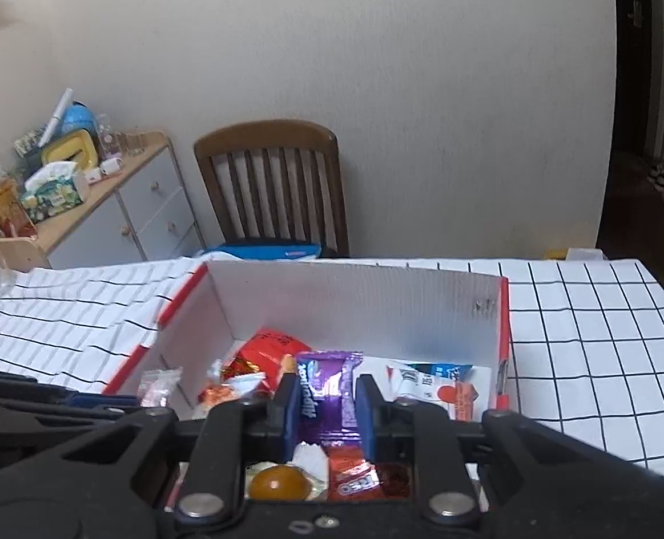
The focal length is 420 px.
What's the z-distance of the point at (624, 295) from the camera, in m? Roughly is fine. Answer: 0.41 m
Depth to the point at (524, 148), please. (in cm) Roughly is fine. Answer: 105 cm
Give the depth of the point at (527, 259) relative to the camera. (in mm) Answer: 1252 mm
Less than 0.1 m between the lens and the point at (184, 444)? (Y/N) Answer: Y
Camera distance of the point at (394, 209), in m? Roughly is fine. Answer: 1.22 m
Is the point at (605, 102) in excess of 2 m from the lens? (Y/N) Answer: N
